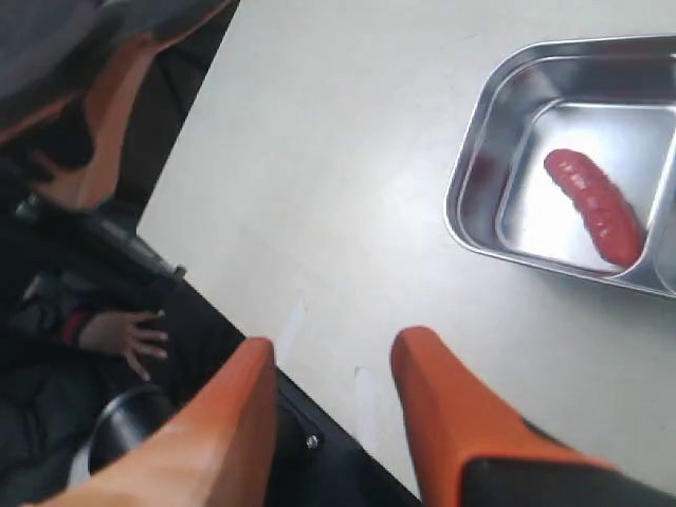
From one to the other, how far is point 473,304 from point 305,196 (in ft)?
0.755

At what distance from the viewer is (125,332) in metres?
0.898

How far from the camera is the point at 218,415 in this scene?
8.4cm

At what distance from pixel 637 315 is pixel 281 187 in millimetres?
374

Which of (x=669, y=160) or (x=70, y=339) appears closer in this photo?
(x=669, y=160)

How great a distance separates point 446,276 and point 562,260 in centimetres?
8.9

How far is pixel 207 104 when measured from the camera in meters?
0.736

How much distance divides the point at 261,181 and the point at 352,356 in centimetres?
25.1

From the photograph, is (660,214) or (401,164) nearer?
(660,214)

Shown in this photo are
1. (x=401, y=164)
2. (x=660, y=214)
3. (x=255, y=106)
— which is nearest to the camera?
(x=660, y=214)

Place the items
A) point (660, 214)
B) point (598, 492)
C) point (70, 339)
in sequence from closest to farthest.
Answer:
1. point (598, 492)
2. point (660, 214)
3. point (70, 339)

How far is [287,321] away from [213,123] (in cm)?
33.1

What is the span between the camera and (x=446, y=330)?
41.6 centimetres

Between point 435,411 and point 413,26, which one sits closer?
point 435,411

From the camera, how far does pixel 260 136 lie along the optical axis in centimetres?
63.7

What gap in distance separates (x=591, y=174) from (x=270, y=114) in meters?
0.397

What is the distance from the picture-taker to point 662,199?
0.305m

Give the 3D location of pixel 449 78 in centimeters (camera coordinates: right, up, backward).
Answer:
(10.2, 16.1, -47.5)

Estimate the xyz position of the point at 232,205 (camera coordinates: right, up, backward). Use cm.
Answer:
(-13.0, 5.9, -63.9)

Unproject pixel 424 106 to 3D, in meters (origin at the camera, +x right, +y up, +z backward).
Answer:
(0.081, 0.138, -0.485)

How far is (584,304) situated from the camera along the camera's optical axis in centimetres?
35.7

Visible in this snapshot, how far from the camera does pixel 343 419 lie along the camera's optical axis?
458mm

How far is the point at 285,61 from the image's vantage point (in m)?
0.643
